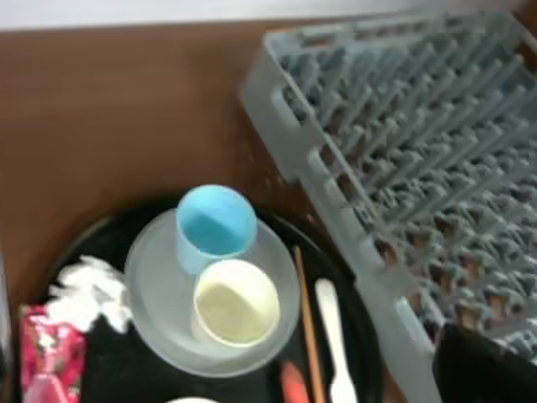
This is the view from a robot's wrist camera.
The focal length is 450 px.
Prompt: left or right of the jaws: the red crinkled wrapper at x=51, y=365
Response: left

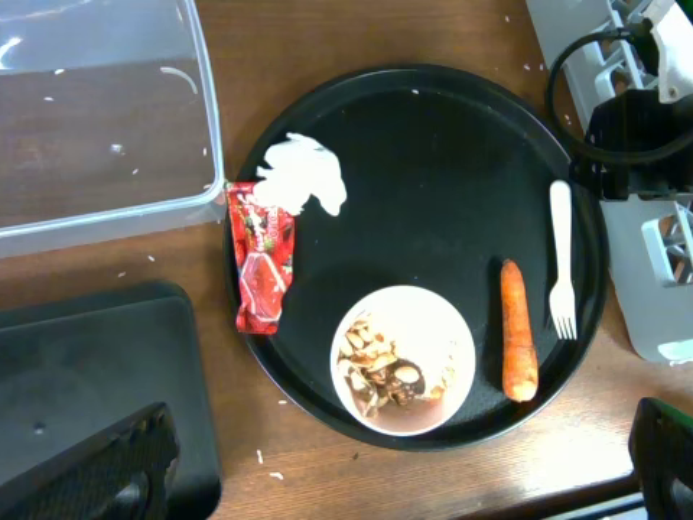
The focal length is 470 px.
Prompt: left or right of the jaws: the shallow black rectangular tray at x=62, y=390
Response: left

